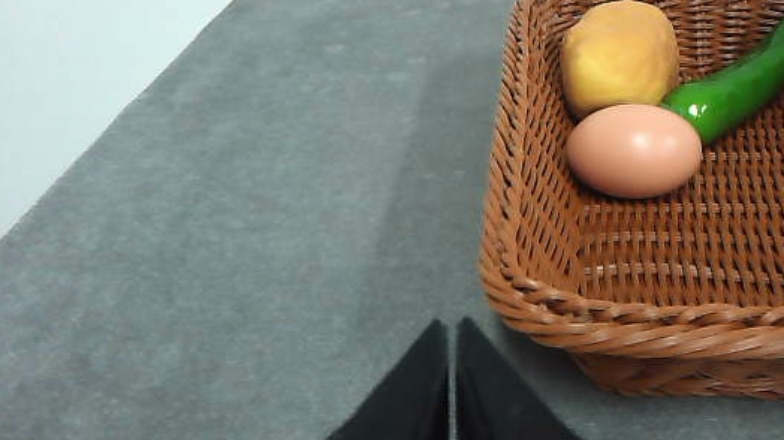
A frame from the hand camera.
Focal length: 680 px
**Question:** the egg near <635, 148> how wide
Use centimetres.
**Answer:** roughly 4.2 centimetres

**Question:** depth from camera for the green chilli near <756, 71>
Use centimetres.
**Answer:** roughly 35.0 centimetres

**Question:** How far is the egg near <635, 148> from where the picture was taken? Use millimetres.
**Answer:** roughly 298 millimetres

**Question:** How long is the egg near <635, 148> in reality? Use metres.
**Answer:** roughly 0.059 metres

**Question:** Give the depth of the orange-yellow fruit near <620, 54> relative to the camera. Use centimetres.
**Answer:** roughly 33.9 centimetres

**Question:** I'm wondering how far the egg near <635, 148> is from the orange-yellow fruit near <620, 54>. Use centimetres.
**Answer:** roughly 6.4 centimetres

